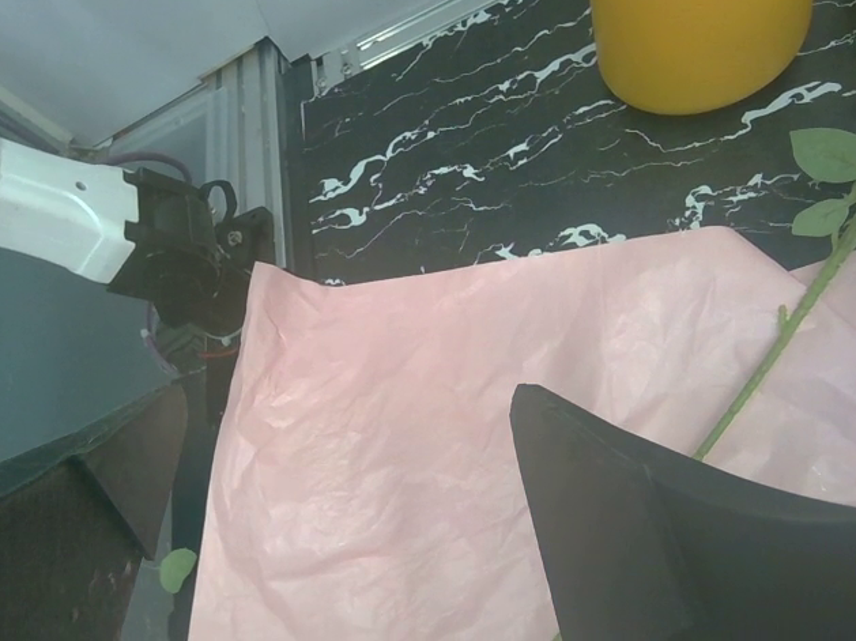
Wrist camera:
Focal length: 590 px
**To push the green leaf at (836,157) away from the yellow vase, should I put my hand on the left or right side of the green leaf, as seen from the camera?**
left

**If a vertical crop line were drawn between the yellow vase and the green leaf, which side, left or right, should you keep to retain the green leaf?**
right

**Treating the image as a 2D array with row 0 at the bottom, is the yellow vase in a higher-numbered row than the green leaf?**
yes

